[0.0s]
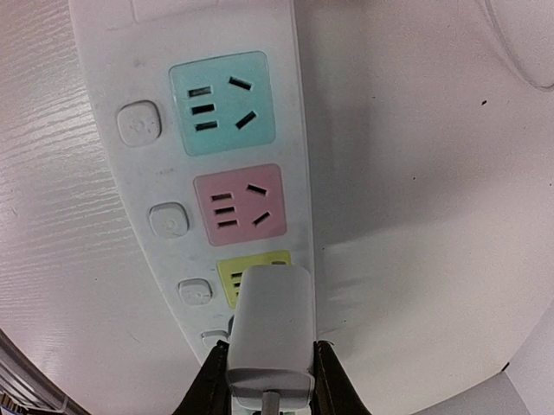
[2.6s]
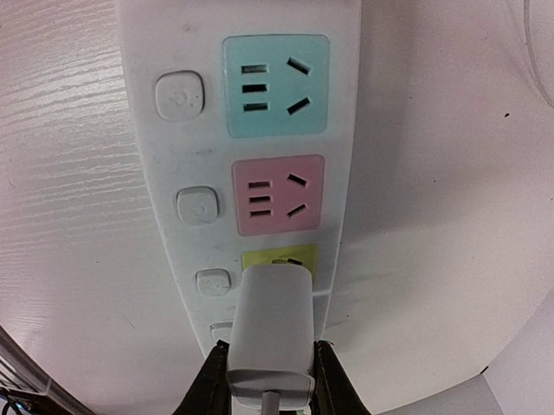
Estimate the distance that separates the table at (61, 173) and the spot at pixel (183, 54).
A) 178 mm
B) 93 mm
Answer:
B
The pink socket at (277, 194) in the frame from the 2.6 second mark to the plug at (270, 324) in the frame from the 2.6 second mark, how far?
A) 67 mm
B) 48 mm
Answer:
B
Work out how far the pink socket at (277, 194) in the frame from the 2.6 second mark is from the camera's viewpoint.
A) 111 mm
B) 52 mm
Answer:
A
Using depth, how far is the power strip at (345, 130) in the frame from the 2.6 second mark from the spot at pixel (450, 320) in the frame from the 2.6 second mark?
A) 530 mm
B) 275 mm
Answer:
B
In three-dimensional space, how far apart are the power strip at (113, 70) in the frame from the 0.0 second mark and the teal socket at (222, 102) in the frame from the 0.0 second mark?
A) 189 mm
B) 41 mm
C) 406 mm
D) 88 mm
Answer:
B
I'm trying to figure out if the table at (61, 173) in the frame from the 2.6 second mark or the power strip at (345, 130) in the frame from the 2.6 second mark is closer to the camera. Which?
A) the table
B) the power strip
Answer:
B
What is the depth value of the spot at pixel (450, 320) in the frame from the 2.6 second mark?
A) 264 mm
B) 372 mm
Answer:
A
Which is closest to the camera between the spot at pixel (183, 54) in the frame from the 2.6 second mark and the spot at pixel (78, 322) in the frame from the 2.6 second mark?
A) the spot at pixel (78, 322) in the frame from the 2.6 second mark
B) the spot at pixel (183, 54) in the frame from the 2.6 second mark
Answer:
B
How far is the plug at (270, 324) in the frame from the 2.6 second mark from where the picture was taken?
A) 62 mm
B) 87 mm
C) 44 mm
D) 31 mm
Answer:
B
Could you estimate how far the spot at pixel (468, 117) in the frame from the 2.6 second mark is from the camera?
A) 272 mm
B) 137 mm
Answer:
B
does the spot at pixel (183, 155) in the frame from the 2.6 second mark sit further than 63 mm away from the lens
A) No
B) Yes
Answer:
B
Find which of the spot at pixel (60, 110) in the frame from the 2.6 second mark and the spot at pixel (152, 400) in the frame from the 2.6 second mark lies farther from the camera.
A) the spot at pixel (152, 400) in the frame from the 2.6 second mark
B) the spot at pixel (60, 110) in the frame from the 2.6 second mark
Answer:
A
